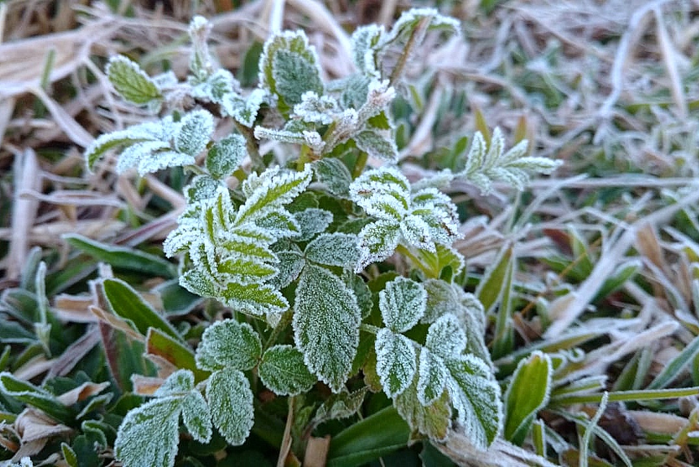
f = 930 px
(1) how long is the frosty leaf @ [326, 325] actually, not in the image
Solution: The length of the frosty leaf @ [326, 325] is about 3.0 cm.
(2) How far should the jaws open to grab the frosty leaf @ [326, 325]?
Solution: In reality, the frosty leaf @ [326, 325] is 1.6 cm wide.
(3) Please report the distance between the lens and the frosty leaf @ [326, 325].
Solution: The frosty leaf @ [326, 325] lies at roughly 22.1 cm from the camera.
